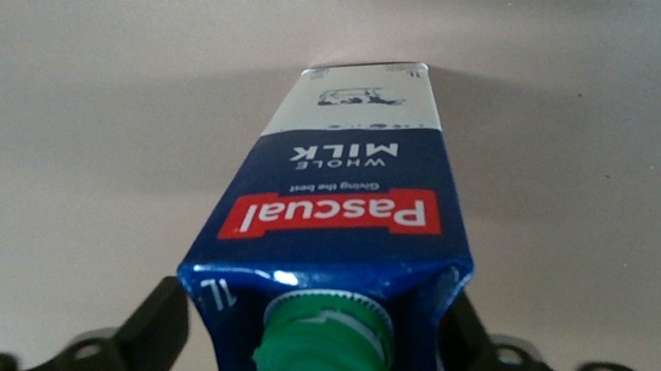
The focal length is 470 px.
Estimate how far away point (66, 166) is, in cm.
32.7
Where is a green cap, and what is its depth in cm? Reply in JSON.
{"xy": [323, 357], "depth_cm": 10.1}
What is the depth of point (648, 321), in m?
0.331
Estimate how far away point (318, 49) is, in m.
0.281
